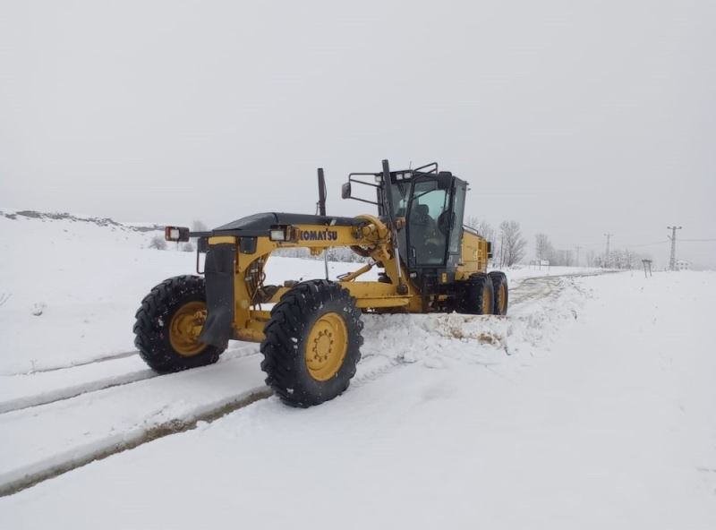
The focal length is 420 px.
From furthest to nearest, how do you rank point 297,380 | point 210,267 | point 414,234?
point 414,234 > point 210,267 > point 297,380

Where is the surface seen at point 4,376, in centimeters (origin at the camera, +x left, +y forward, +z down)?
(345, 407, 108)

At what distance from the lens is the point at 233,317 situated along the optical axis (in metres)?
3.76

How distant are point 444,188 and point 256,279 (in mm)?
3306

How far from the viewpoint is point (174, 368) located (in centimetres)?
414

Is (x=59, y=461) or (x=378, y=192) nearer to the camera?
(x=59, y=461)

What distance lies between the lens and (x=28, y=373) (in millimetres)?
4238

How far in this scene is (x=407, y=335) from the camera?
5086 mm

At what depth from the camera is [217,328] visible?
12.2 feet

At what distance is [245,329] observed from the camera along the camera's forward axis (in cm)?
383

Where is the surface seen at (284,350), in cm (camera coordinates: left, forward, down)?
(56, 319, 65)

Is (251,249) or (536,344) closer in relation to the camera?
(251,249)

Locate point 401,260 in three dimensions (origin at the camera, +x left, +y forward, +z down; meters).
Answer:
(-0.65, 6.25, -0.06)

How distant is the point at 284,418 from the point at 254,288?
1.46 meters

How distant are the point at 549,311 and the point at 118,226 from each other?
154 feet

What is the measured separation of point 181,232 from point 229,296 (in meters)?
1.00

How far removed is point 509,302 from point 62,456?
33.6 feet

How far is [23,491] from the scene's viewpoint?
2178 mm

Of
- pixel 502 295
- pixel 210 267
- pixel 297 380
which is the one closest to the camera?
pixel 297 380

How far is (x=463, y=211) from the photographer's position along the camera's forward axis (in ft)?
23.0

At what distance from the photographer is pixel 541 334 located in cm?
521

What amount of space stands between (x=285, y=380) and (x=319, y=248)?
61.6 inches

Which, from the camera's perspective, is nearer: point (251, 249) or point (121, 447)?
point (121, 447)
